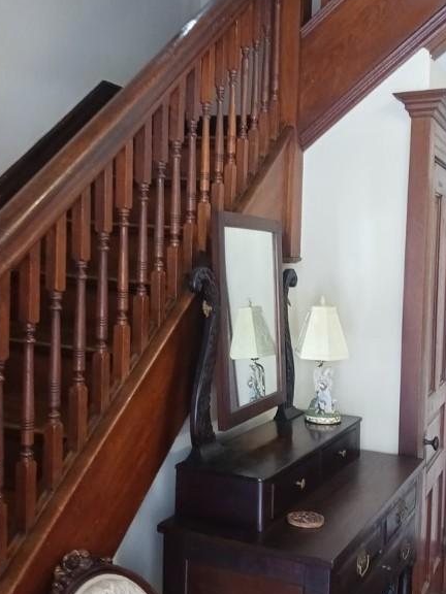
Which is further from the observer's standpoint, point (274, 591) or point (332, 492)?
point (332, 492)

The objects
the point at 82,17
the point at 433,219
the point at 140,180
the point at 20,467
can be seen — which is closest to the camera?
the point at 20,467

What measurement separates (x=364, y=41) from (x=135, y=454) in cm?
185

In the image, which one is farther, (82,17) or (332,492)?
(82,17)

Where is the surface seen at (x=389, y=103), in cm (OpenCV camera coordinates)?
(64, -75, 275)

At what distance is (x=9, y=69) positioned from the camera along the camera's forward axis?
2.90m

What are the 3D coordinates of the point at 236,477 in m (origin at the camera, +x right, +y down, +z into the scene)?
(0.04, 0.51, 1.96)

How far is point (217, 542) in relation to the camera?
1917 mm

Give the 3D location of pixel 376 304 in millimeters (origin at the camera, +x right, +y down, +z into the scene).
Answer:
(604, 31, 2784)

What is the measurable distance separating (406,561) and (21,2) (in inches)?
104

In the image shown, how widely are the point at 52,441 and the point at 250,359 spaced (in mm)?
779

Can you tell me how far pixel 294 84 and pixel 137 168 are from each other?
3.78 ft

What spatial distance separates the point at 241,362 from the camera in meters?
2.22

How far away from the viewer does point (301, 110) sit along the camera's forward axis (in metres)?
2.88

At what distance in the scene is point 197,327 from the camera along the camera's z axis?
2.19m

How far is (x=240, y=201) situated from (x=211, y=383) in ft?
2.34

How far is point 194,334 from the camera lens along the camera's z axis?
217 centimetres

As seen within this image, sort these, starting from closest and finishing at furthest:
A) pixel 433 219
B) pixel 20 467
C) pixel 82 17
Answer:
pixel 20 467 → pixel 433 219 → pixel 82 17

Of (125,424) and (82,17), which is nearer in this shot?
(125,424)

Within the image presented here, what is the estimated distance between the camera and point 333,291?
2.87 meters

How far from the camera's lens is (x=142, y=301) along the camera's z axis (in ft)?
6.54

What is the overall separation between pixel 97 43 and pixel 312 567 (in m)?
2.59

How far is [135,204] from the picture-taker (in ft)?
9.19
